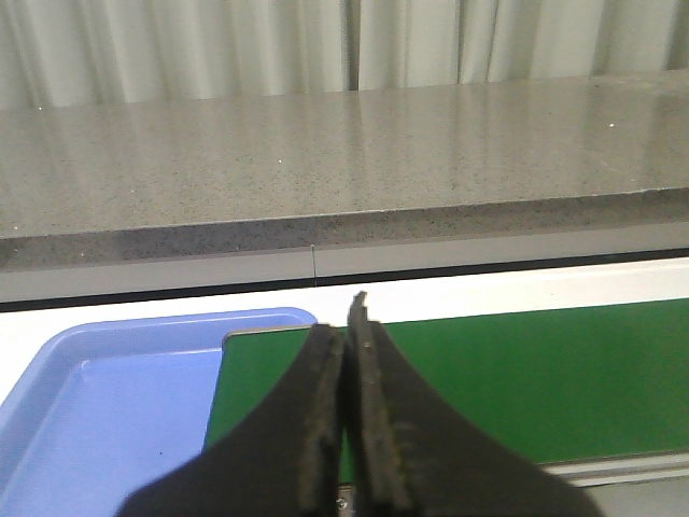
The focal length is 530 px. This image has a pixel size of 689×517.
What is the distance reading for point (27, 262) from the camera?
587mm

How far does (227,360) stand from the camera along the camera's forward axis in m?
0.42

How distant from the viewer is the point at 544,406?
1.172 feet

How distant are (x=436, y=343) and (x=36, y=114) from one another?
3.349 ft

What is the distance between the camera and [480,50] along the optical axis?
1136 millimetres

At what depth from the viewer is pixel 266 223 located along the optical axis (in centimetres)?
58.7

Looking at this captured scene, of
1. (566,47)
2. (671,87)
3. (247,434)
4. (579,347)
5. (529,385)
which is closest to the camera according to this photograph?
(247,434)

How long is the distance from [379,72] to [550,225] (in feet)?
2.21

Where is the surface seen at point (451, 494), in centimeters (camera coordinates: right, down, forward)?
(1.2, 3.0, 6.1)

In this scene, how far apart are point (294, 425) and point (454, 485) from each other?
0.02 m

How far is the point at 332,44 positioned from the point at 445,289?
2.282 feet

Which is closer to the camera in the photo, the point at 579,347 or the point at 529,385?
the point at 529,385

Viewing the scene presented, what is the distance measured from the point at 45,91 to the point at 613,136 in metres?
1.08

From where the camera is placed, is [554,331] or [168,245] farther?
[168,245]

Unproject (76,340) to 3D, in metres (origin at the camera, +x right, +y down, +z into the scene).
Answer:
(-0.260, 0.103, 0.515)

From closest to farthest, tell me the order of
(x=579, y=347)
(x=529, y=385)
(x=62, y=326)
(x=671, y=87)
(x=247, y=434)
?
1. (x=247, y=434)
2. (x=529, y=385)
3. (x=579, y=347)
4. (x=62, y=326)
5. (x=671, y=87)

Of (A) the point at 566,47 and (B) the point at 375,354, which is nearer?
(B) the point at 375,354

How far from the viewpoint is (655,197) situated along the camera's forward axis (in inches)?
23.54

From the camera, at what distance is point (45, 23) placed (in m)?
1.04

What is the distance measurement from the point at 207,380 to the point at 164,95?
2.799 feet

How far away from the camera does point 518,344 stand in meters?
0.41

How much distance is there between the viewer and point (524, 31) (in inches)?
45.58

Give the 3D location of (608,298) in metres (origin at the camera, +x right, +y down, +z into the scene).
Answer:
(0.288, 0.070, 0.582)
